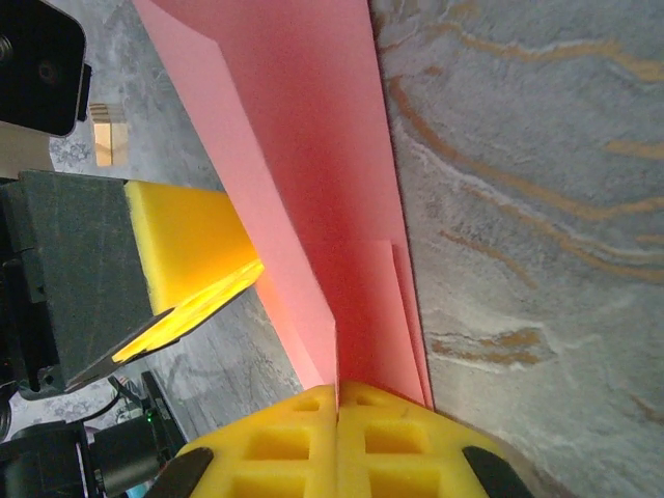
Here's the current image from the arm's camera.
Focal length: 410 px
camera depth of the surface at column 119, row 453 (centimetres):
38
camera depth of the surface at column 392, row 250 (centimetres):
8
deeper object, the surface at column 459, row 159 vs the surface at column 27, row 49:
surface at column 27, row 49
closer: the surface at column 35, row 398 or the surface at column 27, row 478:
surface at column 35, row 398
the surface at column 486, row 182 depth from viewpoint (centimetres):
6
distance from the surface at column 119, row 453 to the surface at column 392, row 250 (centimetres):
41
